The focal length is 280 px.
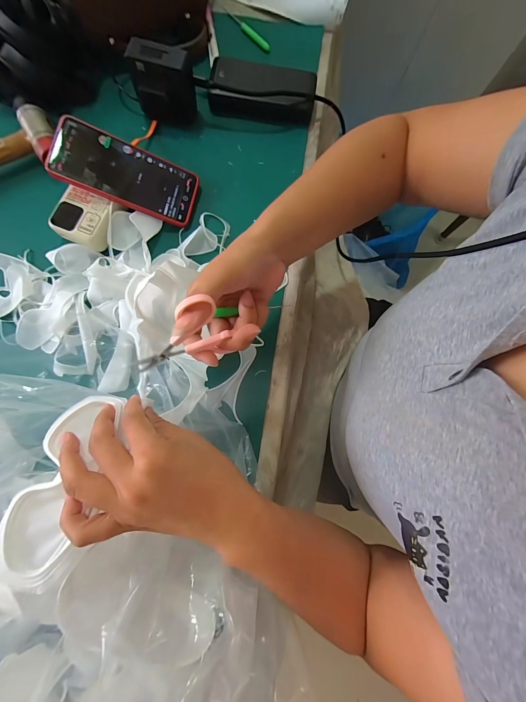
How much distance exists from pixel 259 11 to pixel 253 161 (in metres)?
0.286

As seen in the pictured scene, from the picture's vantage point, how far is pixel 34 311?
1.159 feet

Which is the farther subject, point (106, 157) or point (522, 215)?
point (106, 157)

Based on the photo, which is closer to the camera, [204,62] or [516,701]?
[516,701]

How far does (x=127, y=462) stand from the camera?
188mm

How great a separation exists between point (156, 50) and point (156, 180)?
0.495 ft

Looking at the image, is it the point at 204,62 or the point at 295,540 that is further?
the point at 204,62

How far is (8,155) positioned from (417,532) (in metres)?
0.622

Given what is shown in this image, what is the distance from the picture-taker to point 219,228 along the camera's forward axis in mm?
393

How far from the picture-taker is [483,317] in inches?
7.59

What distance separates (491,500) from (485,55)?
135.1cm

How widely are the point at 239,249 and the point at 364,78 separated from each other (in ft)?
3.381

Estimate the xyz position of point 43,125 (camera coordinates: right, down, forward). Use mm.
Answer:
(-295, -303, 377)

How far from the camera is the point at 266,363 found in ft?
1.189

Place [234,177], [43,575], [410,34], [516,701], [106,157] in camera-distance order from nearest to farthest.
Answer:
[516,701] → [43,575] → [106,157] → [234,177] → [410,34]

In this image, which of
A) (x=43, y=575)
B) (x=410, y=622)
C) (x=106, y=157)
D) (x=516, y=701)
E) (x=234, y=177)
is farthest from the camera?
(x=234, y=177)

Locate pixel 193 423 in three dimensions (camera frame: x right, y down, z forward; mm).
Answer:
(-81, 85, 329)

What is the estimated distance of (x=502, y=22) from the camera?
78.8cm

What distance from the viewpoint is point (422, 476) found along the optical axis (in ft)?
0.649

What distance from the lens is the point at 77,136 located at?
341 mm

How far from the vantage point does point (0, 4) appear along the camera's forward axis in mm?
353

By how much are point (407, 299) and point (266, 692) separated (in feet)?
1.199

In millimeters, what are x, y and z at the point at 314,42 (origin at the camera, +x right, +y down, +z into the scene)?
(83, -496, 451)
